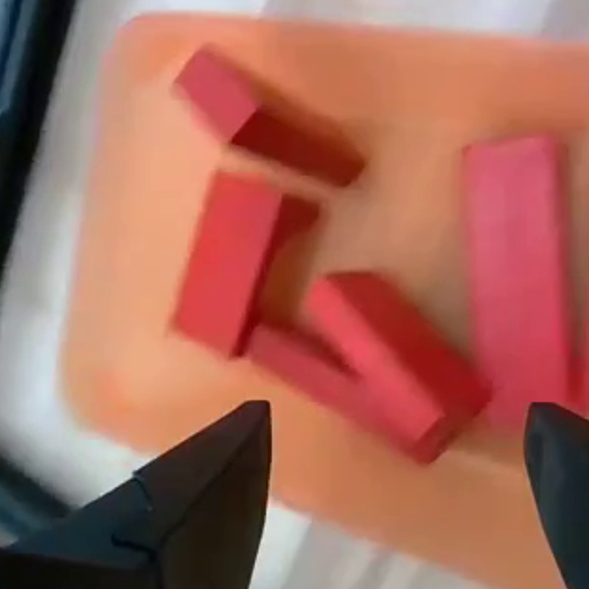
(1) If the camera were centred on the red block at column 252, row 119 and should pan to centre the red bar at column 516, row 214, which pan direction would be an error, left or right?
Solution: left
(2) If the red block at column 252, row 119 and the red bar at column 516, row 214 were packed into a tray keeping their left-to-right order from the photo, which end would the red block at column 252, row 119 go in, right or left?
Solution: left
